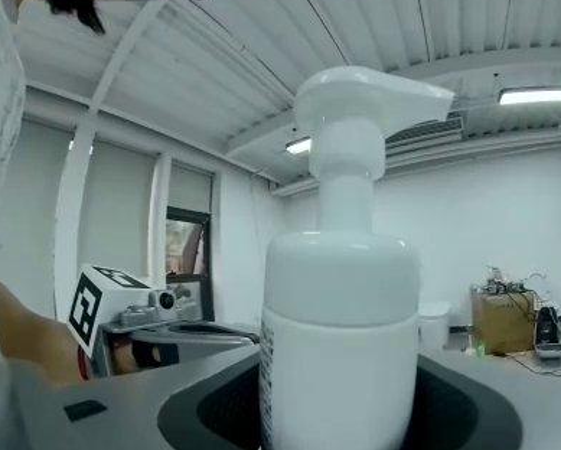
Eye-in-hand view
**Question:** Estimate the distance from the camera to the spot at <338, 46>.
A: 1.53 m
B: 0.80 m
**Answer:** A: 1.53 m

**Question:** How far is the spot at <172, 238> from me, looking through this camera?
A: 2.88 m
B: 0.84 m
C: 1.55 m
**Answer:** A: 2.88 m

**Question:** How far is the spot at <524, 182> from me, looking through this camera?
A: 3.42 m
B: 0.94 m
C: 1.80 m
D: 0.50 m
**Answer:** C: 1.80 m

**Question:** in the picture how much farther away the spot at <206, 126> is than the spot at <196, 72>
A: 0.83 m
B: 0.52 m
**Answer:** A: 0.83 m

